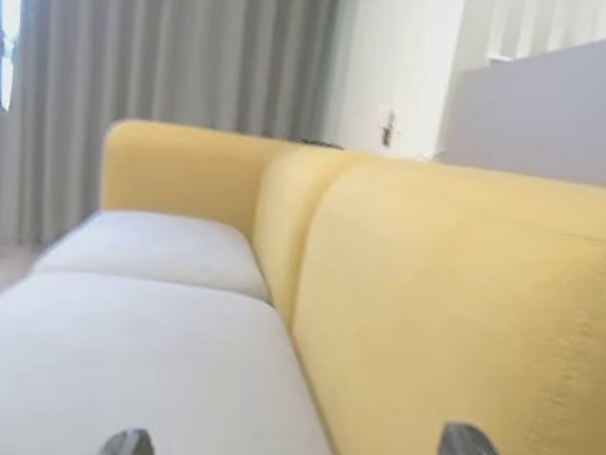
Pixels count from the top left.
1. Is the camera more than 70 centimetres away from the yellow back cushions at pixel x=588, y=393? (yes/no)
no
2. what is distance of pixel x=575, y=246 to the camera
It's 50.7 centimetres away.
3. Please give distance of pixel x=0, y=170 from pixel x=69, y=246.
Somewhere around 191.3 centimetres.
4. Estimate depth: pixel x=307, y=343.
I'd say 128.6 centimetres.
